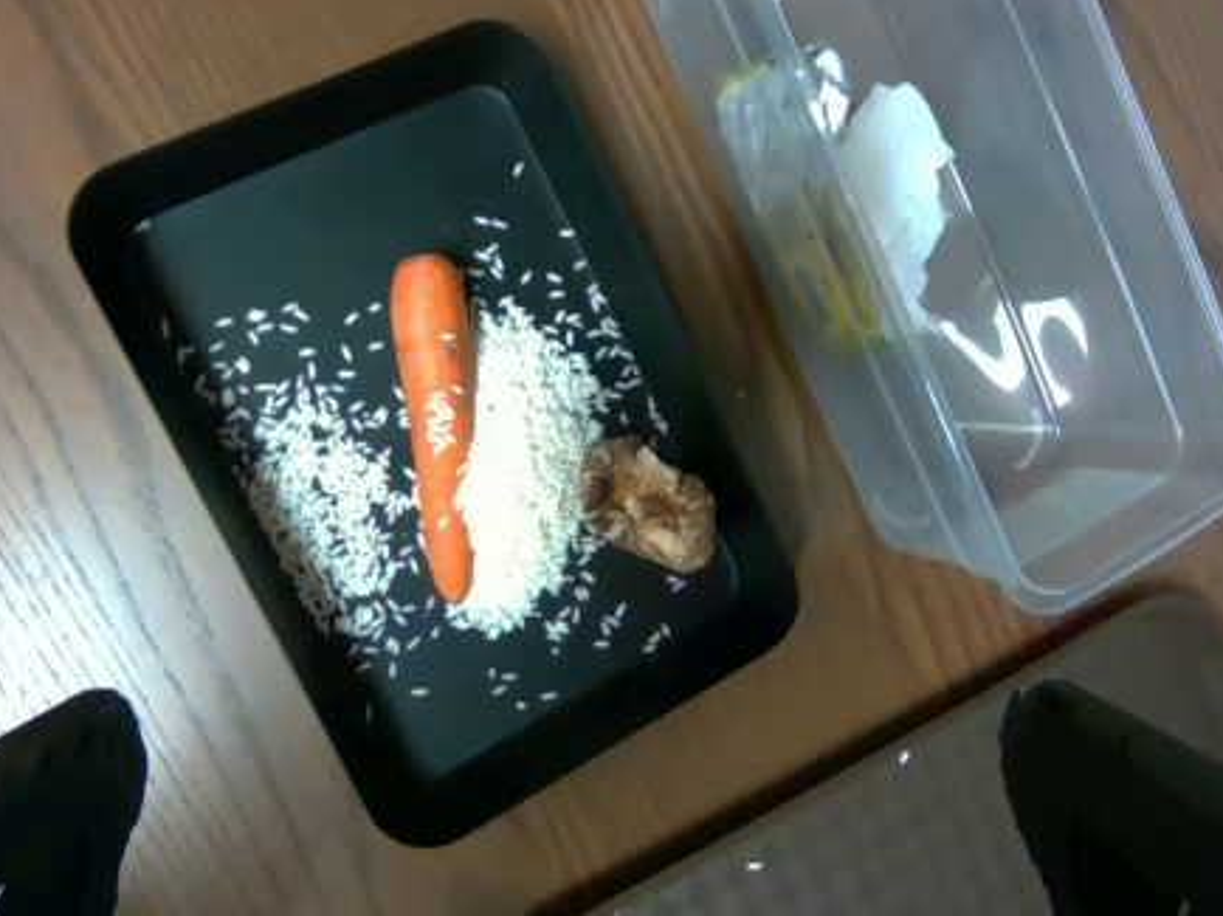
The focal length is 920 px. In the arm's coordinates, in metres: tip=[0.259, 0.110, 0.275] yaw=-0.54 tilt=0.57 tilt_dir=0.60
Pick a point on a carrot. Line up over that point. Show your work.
Carrot: at (429, 308)
Where the gripper would land: (390, 527)
Error right in the image: about 0.011 m
Error up in the image: about 0.086 m
Image right, in the arm's axes = (cos(yaw), sin(yaw)) = (cos(-0.54), sin(-0.54)) = (0.858, -0.514)
Image up, in the arm's axes = (-sin(yaw), cos(yaw)) = (0.514, 0.858)
Move = error right * image right + error up * image up = 0.011 * (0.858, -0.514) + 0.086 * (0.514, 0.858) = (0.054, 0.068) m
New position = tip + move = (0.259, 0.110) + (0.054, 0.068) = (0.313, 0.178) m
Length of the move = sqrt(0.054^2 + 0.068^2) = 0.087 m
Lined up before moving (within 0.02 m)? 0.087 >= 0.02, so no
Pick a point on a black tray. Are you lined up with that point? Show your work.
Black tray: at (266, 215)
Where the gripper would land: (390, 527)
Error right in the image: about -0.051 m
Error up in the image: about 0.124 m
Image right, in the arm's axes = (cos(yaw), sin(yaw)) = (cos(-0.54), sin(-0.54)) = (0.858, -0.514)
Image up, in the arm's axes = (-sin(yaw), cos(yaw)) = (0.514, 0.858)
Move = error right * image right + error up * image up = -0.051 * (0.858, -0.514) + 0.124 * (0.514, 0.858) = (0.020, 0.133) m
New position = tip + move = (0.259, 0.110) + (0.020, 0.133) = (0.279, 0.243) m
Length of the move = sqrt(0.020^2 + 0.133^2) = 0.134 m
Lined up (within 0.02 m)? 0.134 >= 0.02, so no
